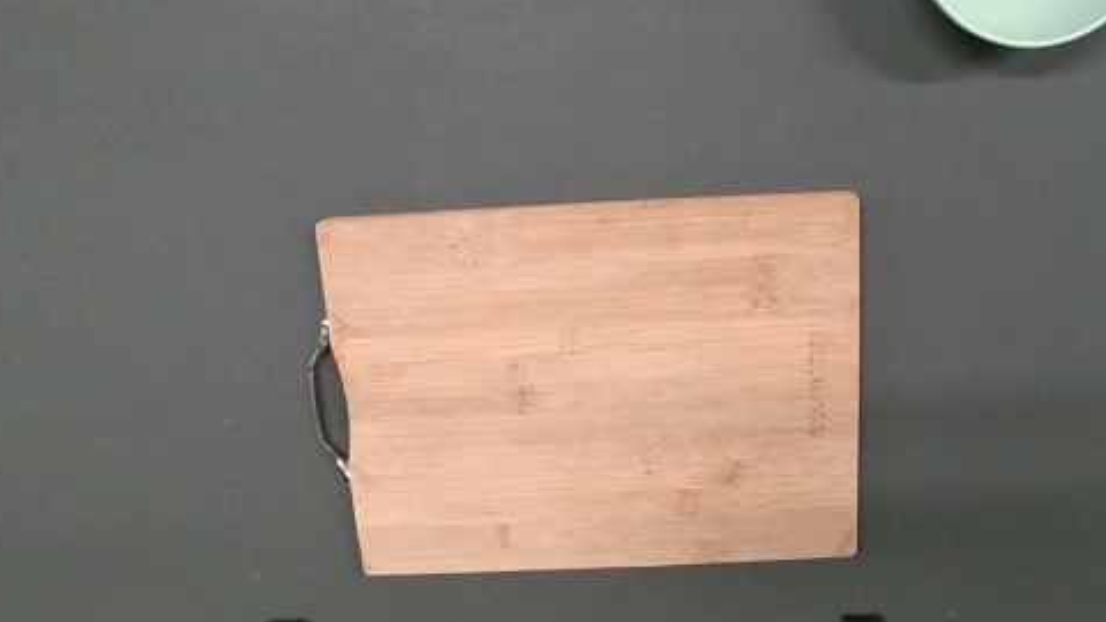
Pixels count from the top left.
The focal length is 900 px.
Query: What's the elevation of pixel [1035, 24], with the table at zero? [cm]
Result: 3.0
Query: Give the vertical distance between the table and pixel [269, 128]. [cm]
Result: 0.0
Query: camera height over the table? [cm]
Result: 55.3
